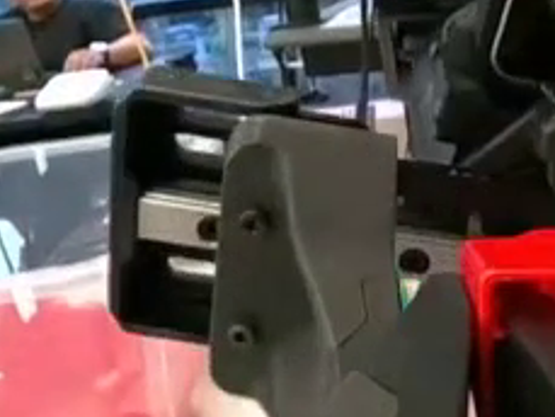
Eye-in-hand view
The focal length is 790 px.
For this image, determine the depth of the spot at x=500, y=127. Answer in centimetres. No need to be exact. 17 centimetres
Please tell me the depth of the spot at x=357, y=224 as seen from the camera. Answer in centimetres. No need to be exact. 13 centimetres
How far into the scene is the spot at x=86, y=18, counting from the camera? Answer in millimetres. 2381 millimetres
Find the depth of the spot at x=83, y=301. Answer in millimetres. 362 millimetres
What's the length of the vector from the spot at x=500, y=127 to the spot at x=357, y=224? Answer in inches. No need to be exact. 2 inches
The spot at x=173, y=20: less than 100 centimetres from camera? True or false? False
